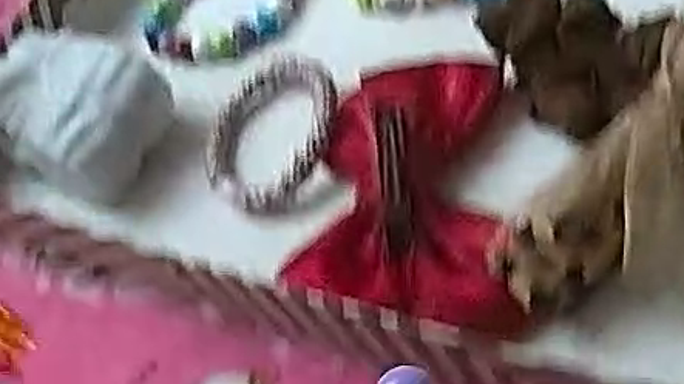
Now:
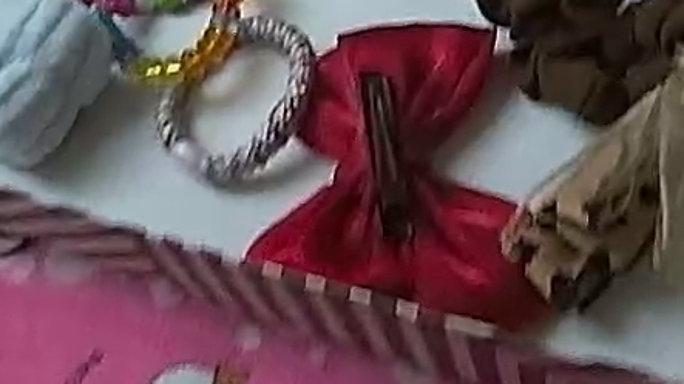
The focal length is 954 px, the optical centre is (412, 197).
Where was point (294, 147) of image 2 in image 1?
[321, 177]
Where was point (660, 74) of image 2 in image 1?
[635, 95]
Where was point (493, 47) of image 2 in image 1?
[500, 76]
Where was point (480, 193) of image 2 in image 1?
[478, 213]
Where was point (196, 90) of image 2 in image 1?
[240, 128]
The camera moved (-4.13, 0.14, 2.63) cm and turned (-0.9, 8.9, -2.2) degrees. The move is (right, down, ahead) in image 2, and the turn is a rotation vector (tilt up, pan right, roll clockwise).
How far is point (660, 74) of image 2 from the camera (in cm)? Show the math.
In image 1: (635, 95)
Lens distortion: too large to triangulate
Depth by eye ≈ 24.7 cm
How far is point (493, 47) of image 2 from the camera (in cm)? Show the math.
In image 1: (500, 76)
Lens distortion: small
Corrected for the turn = (500, 76) rotated by (0.9, -8.9, 2.2) degrees = (356, 62)
Parallax in x = 356 − 493 = -137 px
Pixels from centre = 356 − 412 = -56 px
Depth = (focal length × move right − pixels from centre × move ahead) ÷ parallax = (954 × (-4.13) − (-56) × 2.63) ÷ (-137) = (-3940.02 − (-147.28)) ÷ (-137) = -3792.74 ÷ (-137) = 27.7 cm
